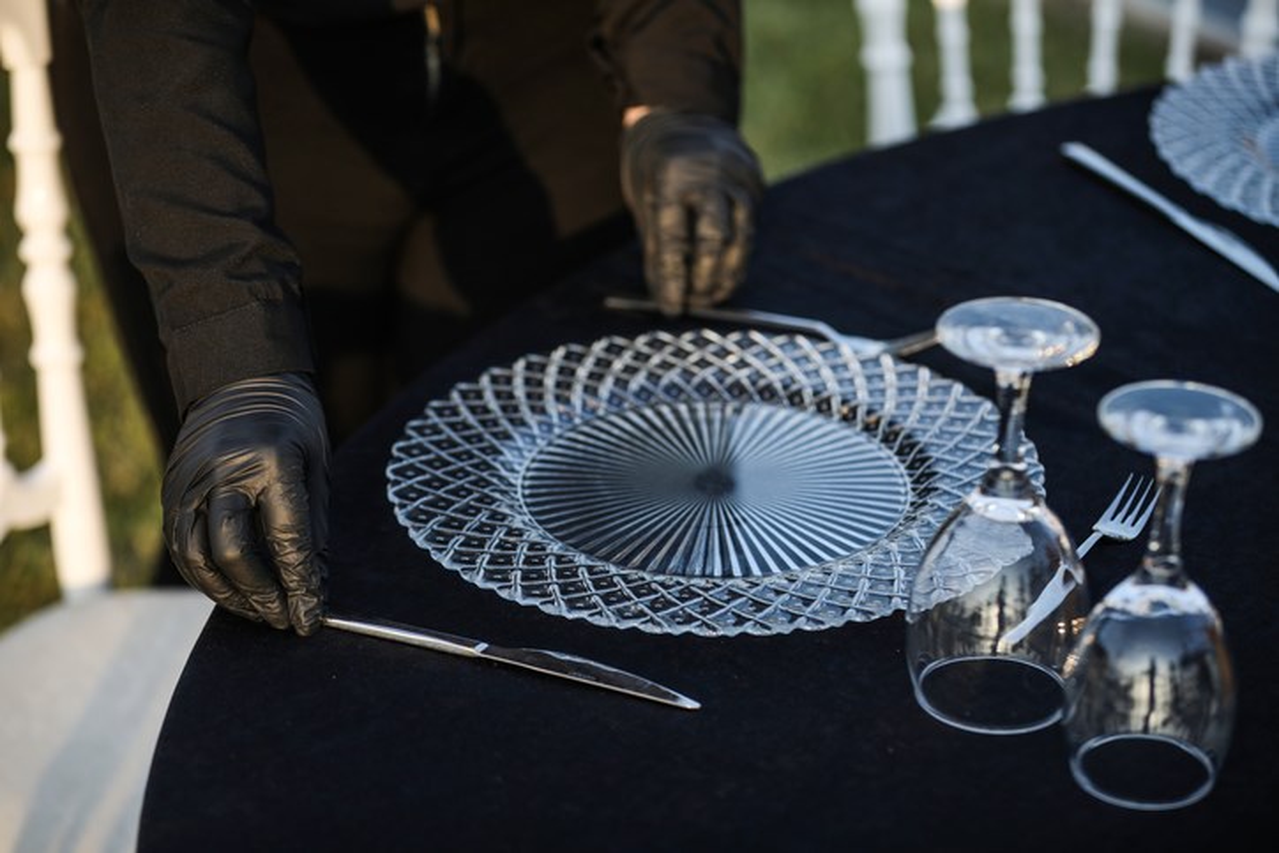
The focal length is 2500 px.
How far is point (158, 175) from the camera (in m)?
1.36
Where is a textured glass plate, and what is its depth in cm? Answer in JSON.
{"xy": [695, 479], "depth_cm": 132.5}
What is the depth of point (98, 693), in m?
1.55
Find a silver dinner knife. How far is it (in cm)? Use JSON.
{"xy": [518, 657], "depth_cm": 117.3}
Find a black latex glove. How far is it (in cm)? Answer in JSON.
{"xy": [253, 500], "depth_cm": 121.5}
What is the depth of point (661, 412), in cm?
140.0
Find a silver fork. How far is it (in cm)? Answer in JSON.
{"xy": [788, 325], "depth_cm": 149.7}
